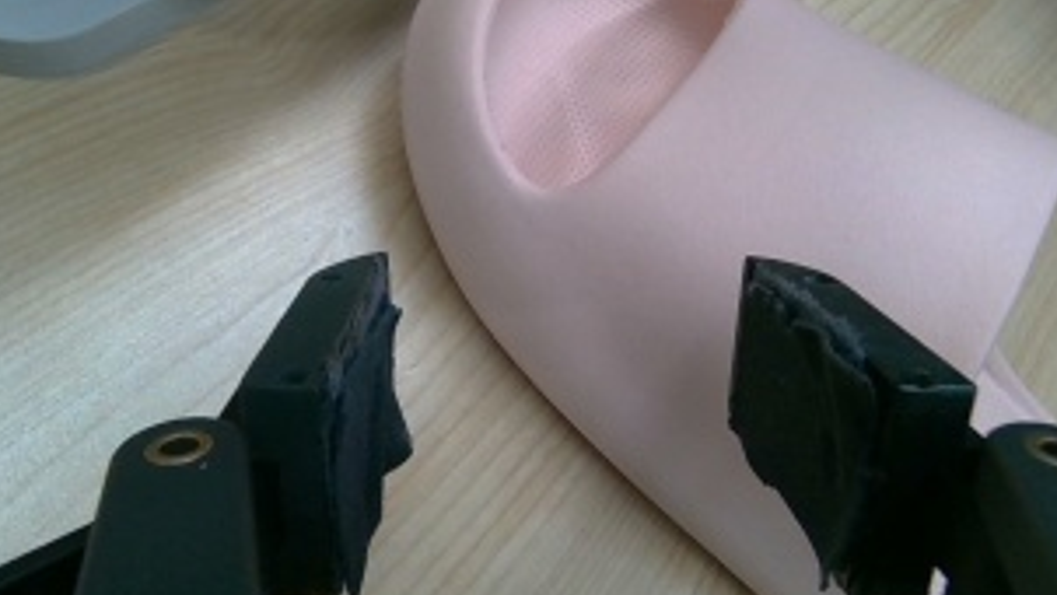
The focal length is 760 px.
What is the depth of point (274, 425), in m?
0.074
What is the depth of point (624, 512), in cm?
17.6
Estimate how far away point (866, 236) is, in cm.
13.9
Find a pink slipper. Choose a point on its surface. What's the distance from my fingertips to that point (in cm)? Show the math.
Where the fingertips would meet: at (558, 318), depth ~ 11.2 cm
Pink slipper: at (663, 131), depth ~ 15.3 cm
Forward = object depth - fingertip depth = 15.3 - 11.2 = 4.1 cm
Right of the fingertips ~ 2.5 cm
Down from the fingertips ~ -3.7 cm
Distance = sqrt(forward**2 + right**2 + down**2) = sqrt(4.1**2 + 2.5**2 + (-3.7)**2) = 6.1 cm
